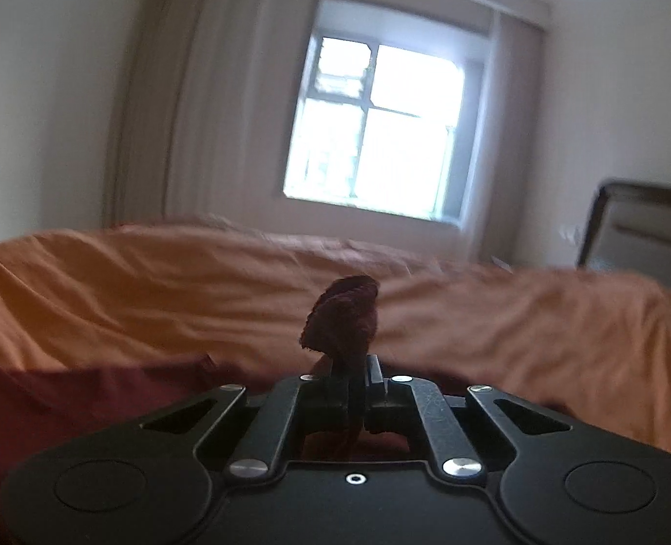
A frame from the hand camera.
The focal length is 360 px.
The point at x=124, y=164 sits 7.8 ft from the camera.
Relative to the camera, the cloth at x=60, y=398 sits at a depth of 0.7 ft.
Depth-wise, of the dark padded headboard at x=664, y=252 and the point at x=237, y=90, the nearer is the dark padded headboard at x=664, y=252.
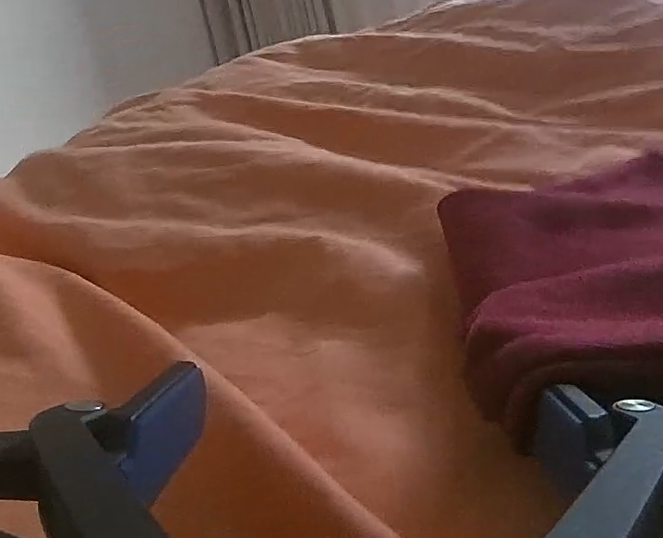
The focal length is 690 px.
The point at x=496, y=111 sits 1.4 ft from the camera.
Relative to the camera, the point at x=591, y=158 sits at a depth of 1.1 ft.
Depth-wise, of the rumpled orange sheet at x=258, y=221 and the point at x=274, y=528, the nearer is the point at x=274, y=528.
